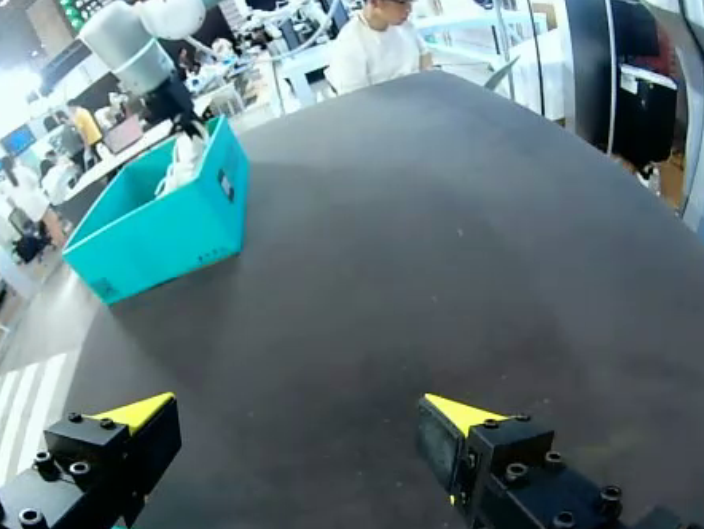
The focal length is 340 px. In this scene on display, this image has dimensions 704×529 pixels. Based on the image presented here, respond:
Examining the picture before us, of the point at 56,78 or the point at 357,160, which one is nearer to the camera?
the point at 357,160

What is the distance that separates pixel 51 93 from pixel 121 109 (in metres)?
2.35

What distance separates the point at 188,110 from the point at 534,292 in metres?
0.66

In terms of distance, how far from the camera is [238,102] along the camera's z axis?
90.48 inches

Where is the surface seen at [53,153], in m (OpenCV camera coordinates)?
(-4.710, -1.882, 3.614)

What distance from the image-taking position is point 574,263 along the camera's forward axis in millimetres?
326

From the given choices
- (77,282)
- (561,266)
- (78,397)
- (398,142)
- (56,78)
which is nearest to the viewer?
(561,266)

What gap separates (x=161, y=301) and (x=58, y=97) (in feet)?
23.09

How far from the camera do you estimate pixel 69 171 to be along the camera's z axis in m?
3.53

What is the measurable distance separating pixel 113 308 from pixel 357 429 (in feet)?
1.61

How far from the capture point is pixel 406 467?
0.767ft

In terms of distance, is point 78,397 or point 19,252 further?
point 19,252

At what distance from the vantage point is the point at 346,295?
1.260ft

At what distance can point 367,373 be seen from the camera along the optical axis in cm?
30.7

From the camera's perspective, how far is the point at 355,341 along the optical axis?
13.22 inches

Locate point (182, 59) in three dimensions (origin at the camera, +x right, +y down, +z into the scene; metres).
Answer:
(-2.750, -3.578, 4.462)

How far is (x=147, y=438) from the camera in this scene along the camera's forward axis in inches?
2.86

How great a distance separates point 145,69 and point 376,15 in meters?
1.06

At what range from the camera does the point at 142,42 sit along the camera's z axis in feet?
1.28

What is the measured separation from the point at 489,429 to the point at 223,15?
6.51 metres

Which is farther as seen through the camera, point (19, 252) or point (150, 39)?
point (19, 252)

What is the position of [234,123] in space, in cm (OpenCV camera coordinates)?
(-86.4, -109.3, 231.0)

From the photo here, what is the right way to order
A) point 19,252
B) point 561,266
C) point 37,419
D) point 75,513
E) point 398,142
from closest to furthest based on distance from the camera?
point 75,513, point 561,266, point 398,142, point 37,419, point 19,252
